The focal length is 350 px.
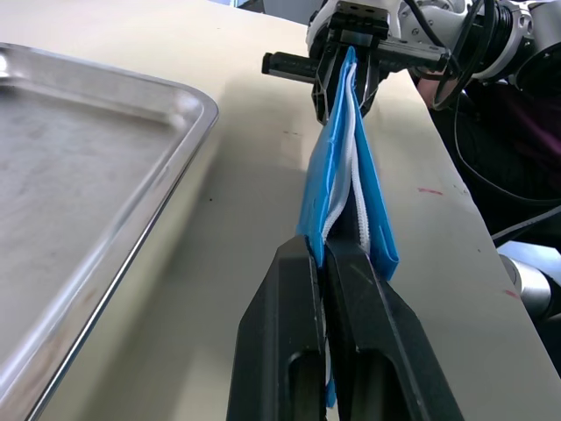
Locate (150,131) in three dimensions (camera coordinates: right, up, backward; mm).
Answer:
(-98, 60, -256)

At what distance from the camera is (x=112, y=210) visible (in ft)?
0.617

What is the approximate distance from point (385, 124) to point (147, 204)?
10.50 inches

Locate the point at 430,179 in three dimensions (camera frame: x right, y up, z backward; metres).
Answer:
(0.123, 0.027, -0.284)

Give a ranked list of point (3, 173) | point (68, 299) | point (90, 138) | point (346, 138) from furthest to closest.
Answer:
point (90, 138)
point (3, 173)
point (68, 299)
point (346, 138)

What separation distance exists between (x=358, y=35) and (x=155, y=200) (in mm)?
154

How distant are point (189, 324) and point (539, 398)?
15.9 centimetres

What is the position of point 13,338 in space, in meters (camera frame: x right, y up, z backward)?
(-0.100, -0.047, -0.127)

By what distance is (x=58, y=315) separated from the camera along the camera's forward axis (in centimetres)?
13.5

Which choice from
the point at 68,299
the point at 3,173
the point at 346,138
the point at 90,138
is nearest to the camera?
the point at 346,138

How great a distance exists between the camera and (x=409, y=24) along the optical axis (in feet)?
0.885

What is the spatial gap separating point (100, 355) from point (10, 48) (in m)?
0.264

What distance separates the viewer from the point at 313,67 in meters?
0.231

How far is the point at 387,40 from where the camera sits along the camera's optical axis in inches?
8.38

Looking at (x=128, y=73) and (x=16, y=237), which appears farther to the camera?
(x=128, y=73)

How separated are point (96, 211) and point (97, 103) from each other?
133 mm

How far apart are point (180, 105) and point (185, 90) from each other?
0.041 feet

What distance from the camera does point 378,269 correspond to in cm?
8.4

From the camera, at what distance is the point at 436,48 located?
212mm

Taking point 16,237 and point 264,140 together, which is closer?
point 16,237

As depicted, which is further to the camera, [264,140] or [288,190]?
[264,140]

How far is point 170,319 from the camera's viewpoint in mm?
145

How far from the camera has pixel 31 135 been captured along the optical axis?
0.745 ft
